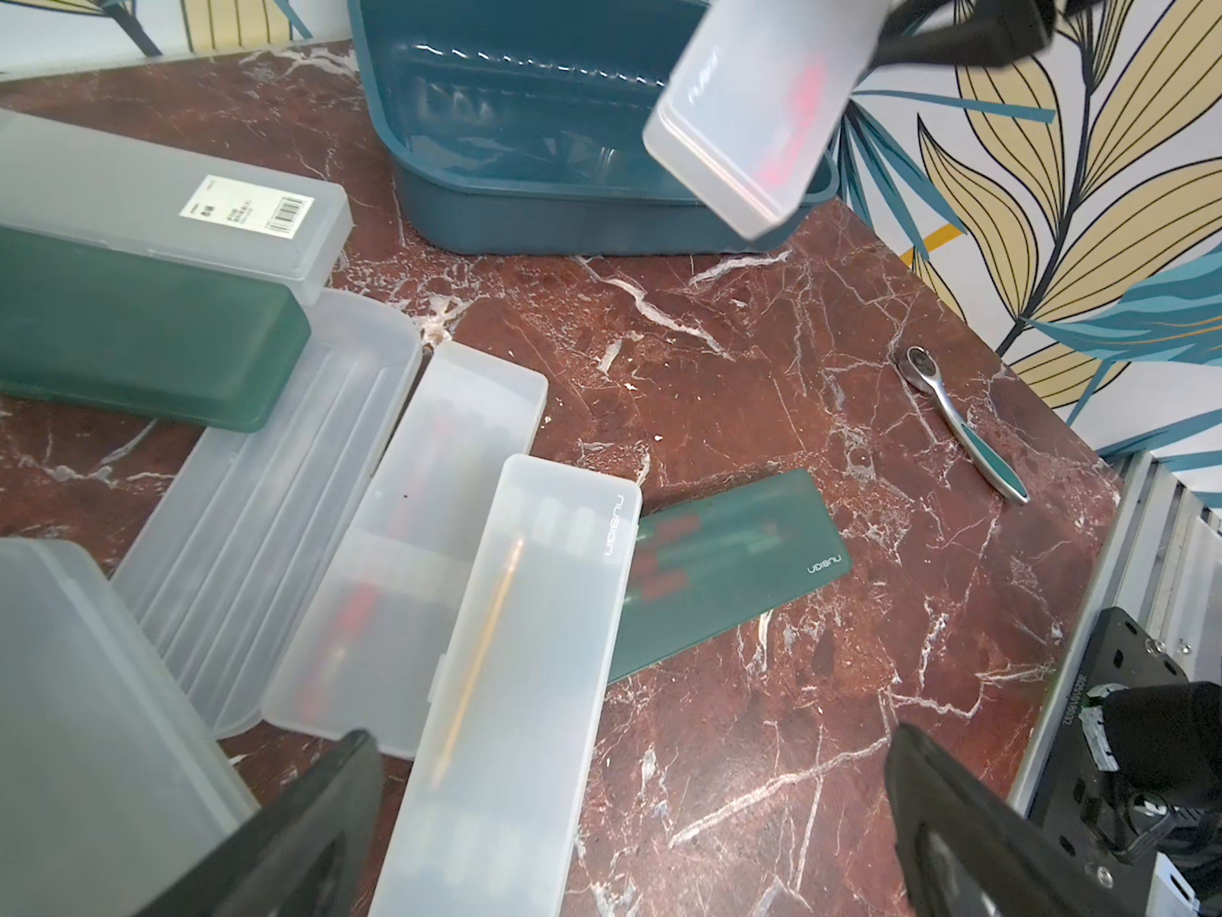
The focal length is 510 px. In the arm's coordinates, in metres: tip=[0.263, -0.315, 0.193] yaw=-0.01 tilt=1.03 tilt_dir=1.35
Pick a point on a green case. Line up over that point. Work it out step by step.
Green case: pixel (39, 316)
Where the gripper would land: (521, 760)
Offset right in the image ≈ -0.231 m
Offset up in the image ≈ 0.164 m
Image right, in the arm's axes = (cos(yaw), sin(yaw)) = (cos(-0.01), sin(-0.01)) = (1.000, -0.010)
Image up, in the arm's axes = (-sin(yaw), cos(yaw)) = (0.010, 1.000)
Move = offset right × image right + offset up × image up = -0.231 × (1.000, -0.010) + 0.164 × (0.010, 1.000) = (-0.229, 0.166) m
Goal = tip + move = (0.263, -0.315) + (-0.229, 0.166) = (0.034, -0.149) m
Length of the move = √((-0.229)² + 0.166²) = 0.283 m
Lined up before the move (within 0.02 m)? 0.283 ≥ 0.02, so no
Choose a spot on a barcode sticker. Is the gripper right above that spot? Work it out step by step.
Barcode sticker: pixel (227, 202)
Where the gripper would land: (521, 760)
Offset right in the image ≈ -0.185 m
Offset up in the image ≈ 0.249 m
Image right, in the arm's axes = (cos(yaw), sin(yaw)) = (cos(-0.01), sin(-0.01)) = (1.000, -0.010)
Image up, in the arm's axes = (-sin(yaw), cos(yaw)) = (0.010, 1.000)
Move = offset right × image right + offset up × image up = -0.185 × (1.000, -0.010) + 0.249 × (0.010, 1.000) = (-0.183, 0.251) m
Goal = tip + move = (0.263, -0.315) + (-0.183, 0.251) = (0.080, -0.064) m
Length of the move = √((-0.183)² + 0.251²) = 0.311 m
Lined up (within 0.02 m)? 0.311 ≥ 0.02, so no
